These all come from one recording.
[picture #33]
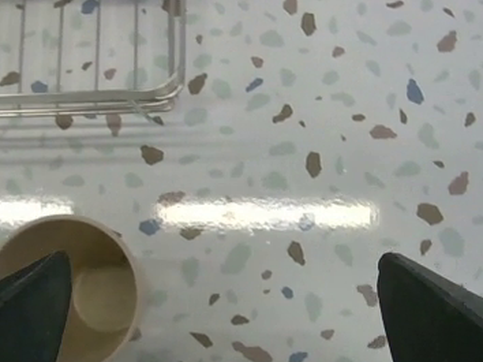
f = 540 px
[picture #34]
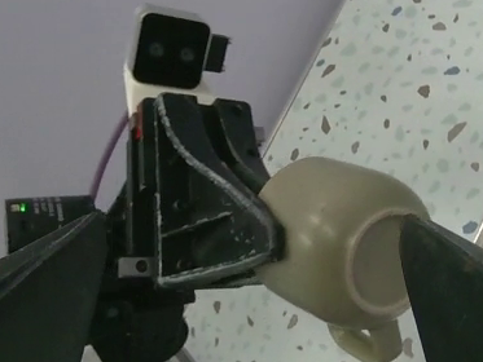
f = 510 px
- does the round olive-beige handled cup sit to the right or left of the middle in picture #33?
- Left.
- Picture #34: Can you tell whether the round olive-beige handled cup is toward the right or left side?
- Right.
